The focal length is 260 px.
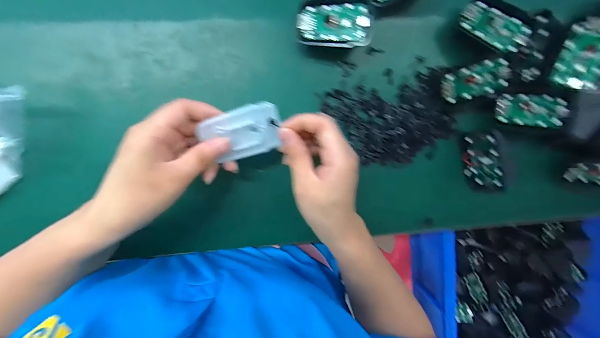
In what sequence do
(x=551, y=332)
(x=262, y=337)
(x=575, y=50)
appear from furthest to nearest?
(x=551, y=332)
(x=575, y=50)
(x=262, y=337)

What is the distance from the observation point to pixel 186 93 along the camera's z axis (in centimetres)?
27.8

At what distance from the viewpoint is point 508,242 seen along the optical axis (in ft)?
1.738

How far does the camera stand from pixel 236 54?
283mm

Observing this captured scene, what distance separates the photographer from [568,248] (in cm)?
51.7

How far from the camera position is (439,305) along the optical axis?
49.6 cm

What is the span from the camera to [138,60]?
26.8 centimetres

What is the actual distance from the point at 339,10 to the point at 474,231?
1.844 ft

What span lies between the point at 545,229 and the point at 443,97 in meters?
0.508

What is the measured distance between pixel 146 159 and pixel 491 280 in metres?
0.711

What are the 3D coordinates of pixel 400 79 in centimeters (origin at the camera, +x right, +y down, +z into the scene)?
(11.5, -10.2, 29.4)

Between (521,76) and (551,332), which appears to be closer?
(521,76)

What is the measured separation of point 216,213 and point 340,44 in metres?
0.239

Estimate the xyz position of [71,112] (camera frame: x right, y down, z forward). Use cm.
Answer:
(-23.1, -5.8, 26.0)

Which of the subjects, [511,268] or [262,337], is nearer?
[262,337]

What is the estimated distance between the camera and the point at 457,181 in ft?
1.025

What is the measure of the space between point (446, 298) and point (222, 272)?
44.4cm

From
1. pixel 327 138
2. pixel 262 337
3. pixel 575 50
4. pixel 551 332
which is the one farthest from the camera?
pixel 551 332

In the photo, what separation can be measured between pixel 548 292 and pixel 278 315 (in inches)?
27.95

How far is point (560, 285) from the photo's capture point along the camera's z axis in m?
0.558

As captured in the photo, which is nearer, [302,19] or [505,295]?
[302,19]

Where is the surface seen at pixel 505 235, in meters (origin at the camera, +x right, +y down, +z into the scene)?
(0.426, 0.138, 0.533)

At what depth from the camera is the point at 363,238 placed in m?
0.257
